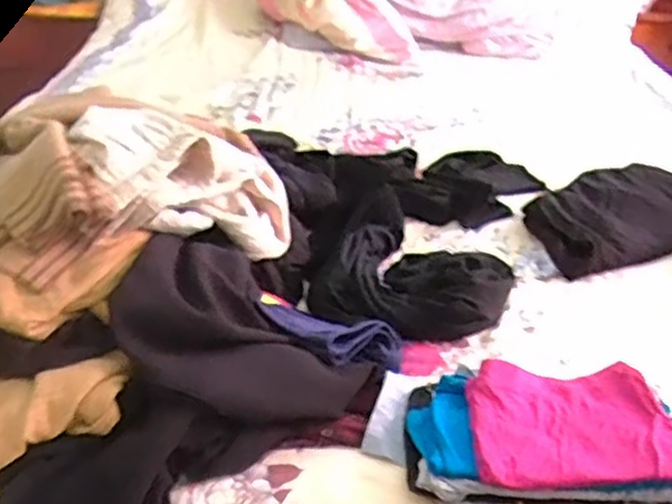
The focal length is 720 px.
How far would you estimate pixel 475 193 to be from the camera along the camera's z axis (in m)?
1.102

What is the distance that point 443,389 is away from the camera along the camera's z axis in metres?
0.690

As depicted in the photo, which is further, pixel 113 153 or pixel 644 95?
pixel 644 95

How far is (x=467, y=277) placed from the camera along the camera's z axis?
871 millimetres

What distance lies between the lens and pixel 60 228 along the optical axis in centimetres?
67.0

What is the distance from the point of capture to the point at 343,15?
1.958m

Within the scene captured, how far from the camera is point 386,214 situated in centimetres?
101.9

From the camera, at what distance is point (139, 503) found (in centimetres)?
58.5

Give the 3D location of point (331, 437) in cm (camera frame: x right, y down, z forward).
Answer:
(-0.4, 17.4, 66.5)

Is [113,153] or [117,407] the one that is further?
[113,153]

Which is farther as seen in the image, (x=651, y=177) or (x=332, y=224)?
(x=651, y=177)

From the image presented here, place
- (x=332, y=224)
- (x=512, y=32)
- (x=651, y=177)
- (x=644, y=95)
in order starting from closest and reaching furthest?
1. (x=332, y=224)
2. (x=651, y=177)
3. (x=644, y=95)
4. (x=512, y=32)

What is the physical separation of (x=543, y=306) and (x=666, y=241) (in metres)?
0.262

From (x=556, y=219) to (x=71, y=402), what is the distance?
71.4 centimetres

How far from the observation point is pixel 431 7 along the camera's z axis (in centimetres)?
212.7

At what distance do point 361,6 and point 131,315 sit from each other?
1.546 m

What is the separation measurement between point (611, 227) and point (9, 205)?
813mm

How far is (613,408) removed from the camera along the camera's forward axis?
63.9 centimetres

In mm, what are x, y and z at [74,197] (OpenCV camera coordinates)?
(-236, -49, 666)

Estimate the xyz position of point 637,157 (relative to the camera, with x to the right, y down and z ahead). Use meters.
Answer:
(0.796, -0.251, 1.846)

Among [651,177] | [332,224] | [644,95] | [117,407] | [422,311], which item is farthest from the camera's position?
[644,95]

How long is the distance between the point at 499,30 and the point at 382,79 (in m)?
0.441

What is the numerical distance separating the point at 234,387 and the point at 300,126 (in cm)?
92.4
